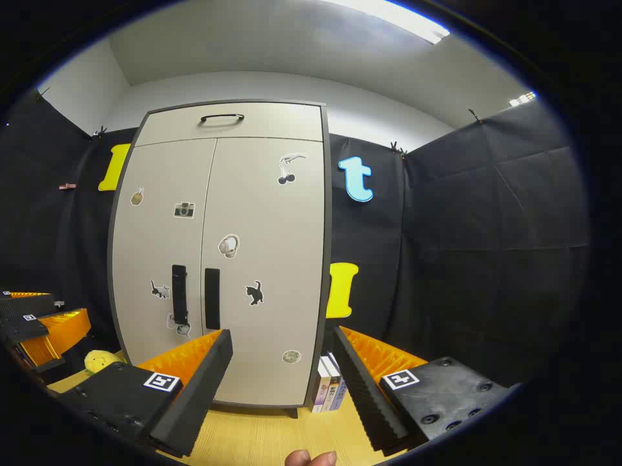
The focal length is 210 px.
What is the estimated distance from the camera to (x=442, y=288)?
0.603m

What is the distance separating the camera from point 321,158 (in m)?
0.447

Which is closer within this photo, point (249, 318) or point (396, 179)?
point (249, 318)

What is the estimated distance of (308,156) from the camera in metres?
0.442

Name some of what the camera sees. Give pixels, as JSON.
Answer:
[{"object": "small yellow toy", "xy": [101, 360]}]

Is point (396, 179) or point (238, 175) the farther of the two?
point (396, 179)

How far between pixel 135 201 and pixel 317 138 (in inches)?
19.43

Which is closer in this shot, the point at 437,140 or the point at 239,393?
the point at 239,393

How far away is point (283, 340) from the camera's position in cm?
40.8

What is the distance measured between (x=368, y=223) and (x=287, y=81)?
3.811ft

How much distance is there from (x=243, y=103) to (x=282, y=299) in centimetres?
56.0

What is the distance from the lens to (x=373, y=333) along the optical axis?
2.910 feet

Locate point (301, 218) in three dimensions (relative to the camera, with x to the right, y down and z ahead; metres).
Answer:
(-0.019, -0.034, 0.429)

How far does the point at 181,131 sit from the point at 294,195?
0.366 m

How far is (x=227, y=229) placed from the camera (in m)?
0.404

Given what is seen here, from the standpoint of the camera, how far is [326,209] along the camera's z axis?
17.40 inches

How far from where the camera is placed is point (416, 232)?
32.05 inches

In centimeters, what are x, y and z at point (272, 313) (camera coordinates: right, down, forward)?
(-7.7, 19.4, 40.5)
